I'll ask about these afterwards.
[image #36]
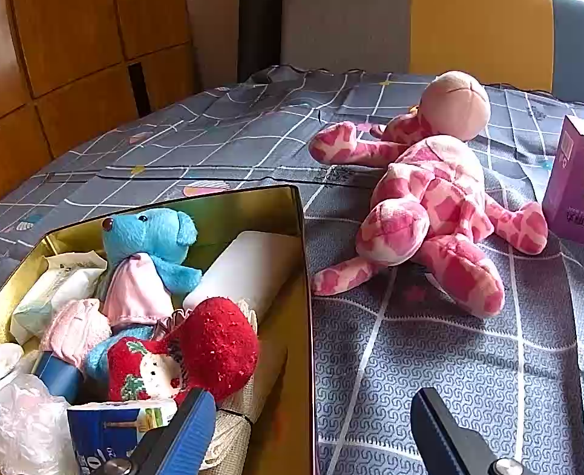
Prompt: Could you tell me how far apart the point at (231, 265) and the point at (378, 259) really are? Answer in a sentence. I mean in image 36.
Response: The distance of the point at (231, 265) from the point at (378, 259) is about 11.9 cm.

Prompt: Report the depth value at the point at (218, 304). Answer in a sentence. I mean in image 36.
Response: The range from the camera to the point at (218, 304) is 19.6 cm.

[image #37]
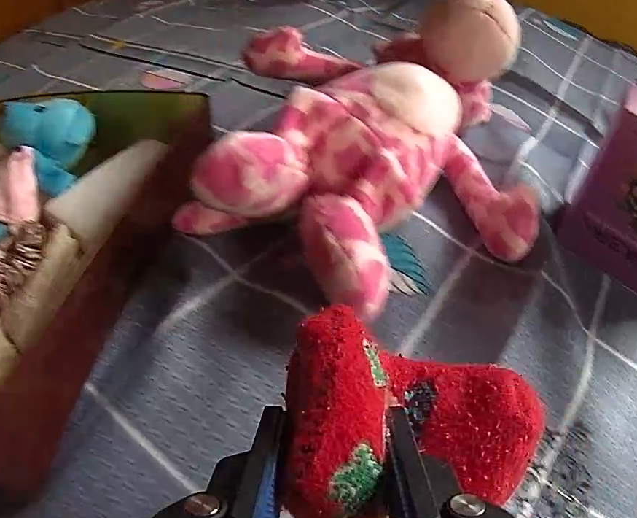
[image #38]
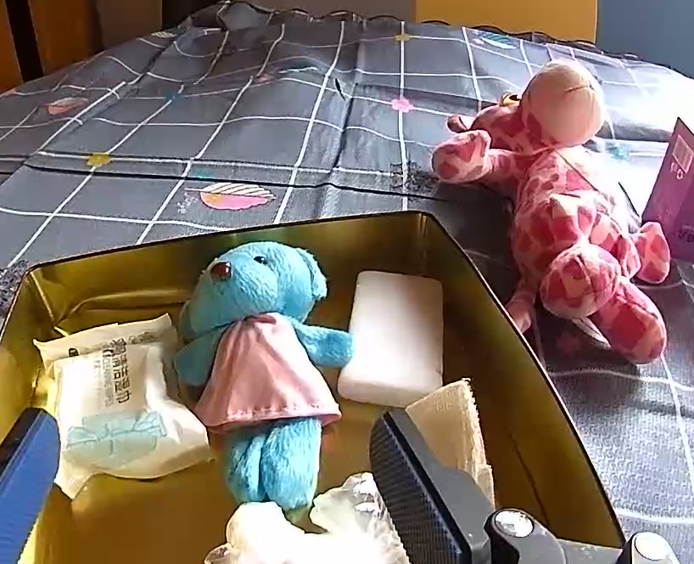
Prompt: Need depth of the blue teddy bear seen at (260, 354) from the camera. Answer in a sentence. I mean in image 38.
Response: The camera's distance to the blue teddy bear seen at (260, 354) comes out to 25.8 cm.

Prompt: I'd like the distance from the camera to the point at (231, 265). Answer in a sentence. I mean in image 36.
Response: The image puts the point at (231, 265) at a depth of 28.4 cm.

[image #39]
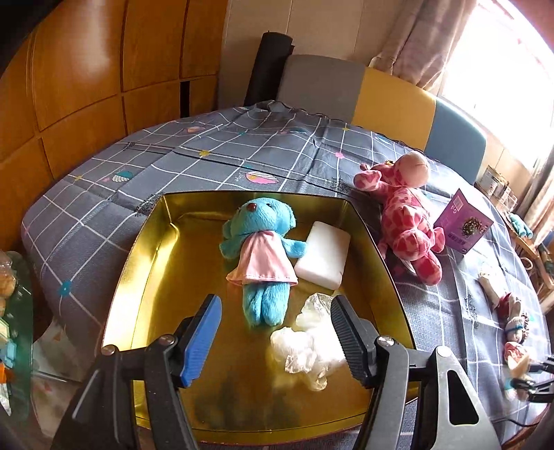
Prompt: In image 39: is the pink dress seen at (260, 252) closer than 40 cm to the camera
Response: yes

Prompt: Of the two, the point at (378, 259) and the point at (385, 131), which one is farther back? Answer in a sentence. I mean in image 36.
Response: Given the point at (378, 259) and the point at (385, 131), the farther one from the lens is the point at (385, 131).

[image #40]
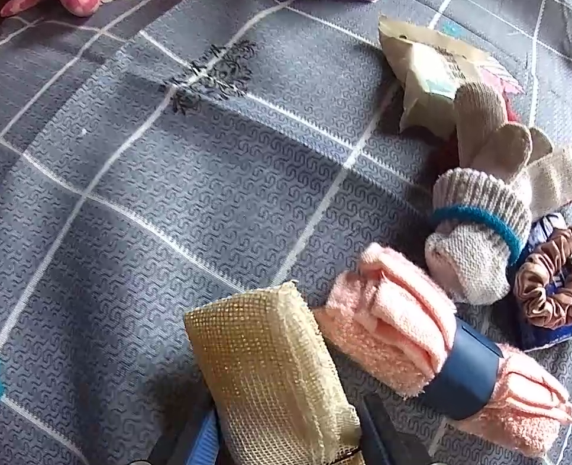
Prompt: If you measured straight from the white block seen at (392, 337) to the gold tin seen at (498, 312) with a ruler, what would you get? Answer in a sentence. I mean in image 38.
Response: distance from the white block seen at (392, 337) to the gold tin seen at (498, 312) is roughly 6.4 cm

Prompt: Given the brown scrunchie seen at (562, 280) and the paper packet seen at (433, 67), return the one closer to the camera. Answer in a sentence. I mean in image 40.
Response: Of the brown scrunchie seen at (562, 280) and the paper packet seen at (433, 67), the shallower in depth is the brown scrunchie.

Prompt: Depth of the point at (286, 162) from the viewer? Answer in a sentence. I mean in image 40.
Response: Measured from the camera, the point at (286, 162) is 18.4 cm away.

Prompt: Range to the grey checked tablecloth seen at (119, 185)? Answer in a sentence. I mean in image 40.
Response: The grey checked tablecloth seen at (119, 185) has a depth from the camera of 16.5 cm.

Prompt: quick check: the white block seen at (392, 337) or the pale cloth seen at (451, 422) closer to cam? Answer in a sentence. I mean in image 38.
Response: Checking the white block seen at (392, 337) against the pale cloth seen at (451, 422), the one with less depth is the pale cloth.

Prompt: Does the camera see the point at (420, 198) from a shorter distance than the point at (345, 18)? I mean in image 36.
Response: yes

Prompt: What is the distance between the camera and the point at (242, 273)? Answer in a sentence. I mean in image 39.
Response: The camera depth at the point at (242, 273) is 21.6 cm.

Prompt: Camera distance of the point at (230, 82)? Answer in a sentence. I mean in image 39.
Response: Relative to the camera, the point at (230, 82) sits at a depth of 106.3 cm.

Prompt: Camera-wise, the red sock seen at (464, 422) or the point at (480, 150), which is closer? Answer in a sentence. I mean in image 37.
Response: Between the red sock seen at (464, 422) and the point at (480, 150), the one closer to the camera is the red sock seen at (464, 422).

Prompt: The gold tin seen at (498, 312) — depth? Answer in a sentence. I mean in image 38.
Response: The distance from the camera to the gold tin seen at (498, 312) is 28.1 cm.

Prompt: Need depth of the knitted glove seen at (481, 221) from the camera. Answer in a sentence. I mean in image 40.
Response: The camera sees the knitted glove seen at (481, 221) at a depth of 14.0 cm.

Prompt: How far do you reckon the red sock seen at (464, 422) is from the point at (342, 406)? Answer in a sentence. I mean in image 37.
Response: distance from the red sock seen at (464, 422) to the point at (342, 406) is roughly 3.8 cm

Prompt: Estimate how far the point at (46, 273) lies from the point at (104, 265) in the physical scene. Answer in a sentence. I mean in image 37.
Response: The distance separating the point at (104, 265) and the point at (46, 273) is roughly 5.2 cm.

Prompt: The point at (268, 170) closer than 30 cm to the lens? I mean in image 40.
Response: yes

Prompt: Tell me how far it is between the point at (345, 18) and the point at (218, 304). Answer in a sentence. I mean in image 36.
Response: The actual distance between the point at (345, 18) and the point at (218, 304) is close to 97.6 cm.

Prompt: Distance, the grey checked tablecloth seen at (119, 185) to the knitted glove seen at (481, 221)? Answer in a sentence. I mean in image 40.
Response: A straight line from the grey checked tablecloth seen at (119, 185) to the knitted glove seen at (481, 221) would be 16.7 cm long.

